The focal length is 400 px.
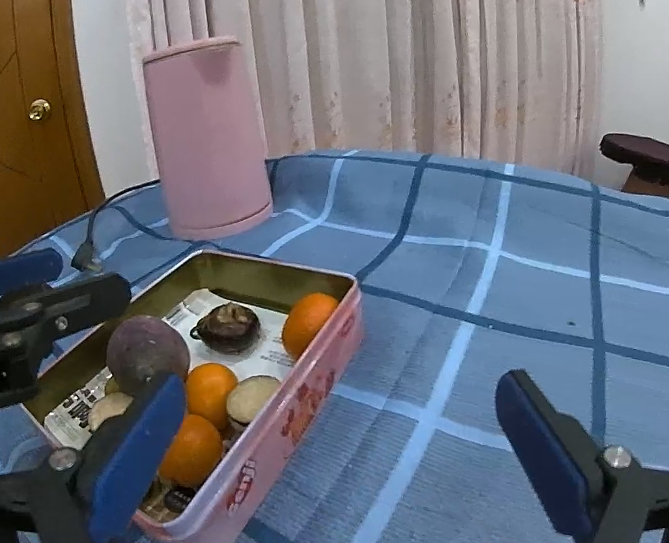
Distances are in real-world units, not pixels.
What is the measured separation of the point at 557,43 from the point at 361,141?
1.348 meters

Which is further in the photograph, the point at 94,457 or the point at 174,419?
the point at 174,419

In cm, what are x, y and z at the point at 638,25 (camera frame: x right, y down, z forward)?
(181.2, -145.8, 150.7)

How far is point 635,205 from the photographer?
0.338m

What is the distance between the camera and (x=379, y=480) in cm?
18.4

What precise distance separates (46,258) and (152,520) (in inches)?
5.84

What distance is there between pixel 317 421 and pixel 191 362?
10.6cm

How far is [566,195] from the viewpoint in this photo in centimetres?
37.2

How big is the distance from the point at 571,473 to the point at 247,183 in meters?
0.441

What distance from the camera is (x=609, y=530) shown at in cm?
4.5

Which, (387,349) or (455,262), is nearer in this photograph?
(387,349)

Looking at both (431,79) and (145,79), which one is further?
(431,79)

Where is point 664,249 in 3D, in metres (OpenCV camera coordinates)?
(0.339, -0.021, 0.306)

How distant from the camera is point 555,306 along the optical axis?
291 mm

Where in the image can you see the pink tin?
[284,404]

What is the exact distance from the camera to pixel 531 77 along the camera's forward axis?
161.8cm

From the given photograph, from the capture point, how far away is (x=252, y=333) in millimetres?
274

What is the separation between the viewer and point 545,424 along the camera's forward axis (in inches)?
3.13
